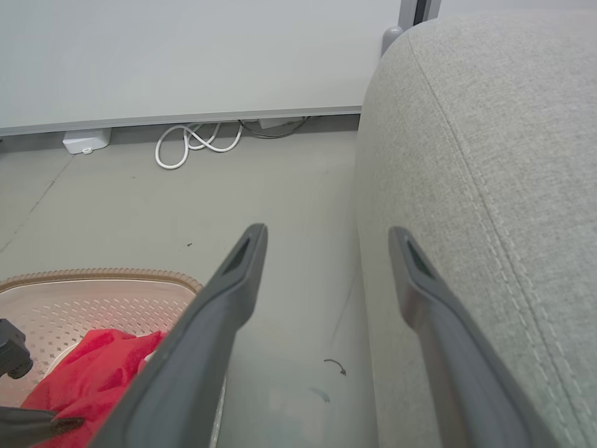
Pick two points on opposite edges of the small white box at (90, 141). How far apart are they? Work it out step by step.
Real size ~ 9.8 cm
Edge pixels: (64, 143), (109, 140)
Size in the image = sqrt((109 - 64)**2 + (143 - 140)**2) = 45 px
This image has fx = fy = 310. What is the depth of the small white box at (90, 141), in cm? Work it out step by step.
Distance = focal length * real size / size in the image = 310 * 9.8 / 45 = 67.5 cm
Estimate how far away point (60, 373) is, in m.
0.323
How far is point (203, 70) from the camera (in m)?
0.601
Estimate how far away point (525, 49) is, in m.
0.226
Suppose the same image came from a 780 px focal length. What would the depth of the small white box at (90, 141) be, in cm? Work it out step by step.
Distance = focal length * real size / size in the image = 780 * 9.8 / 45 = 169.9 cm
